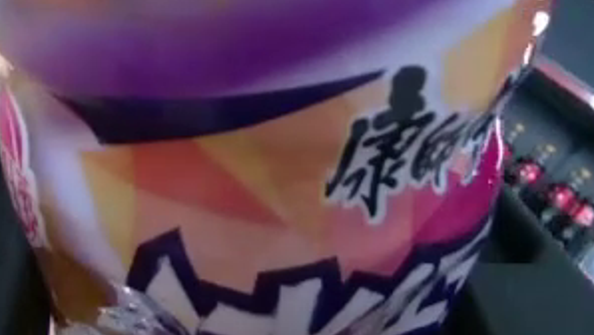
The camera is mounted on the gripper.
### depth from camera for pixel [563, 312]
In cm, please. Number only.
8.1

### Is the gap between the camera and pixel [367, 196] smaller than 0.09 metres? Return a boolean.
true

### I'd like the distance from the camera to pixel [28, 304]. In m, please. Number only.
0.076

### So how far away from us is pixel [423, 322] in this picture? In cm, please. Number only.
8.2

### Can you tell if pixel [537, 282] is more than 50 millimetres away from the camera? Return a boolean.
true

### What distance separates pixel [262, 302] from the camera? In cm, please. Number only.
7.1

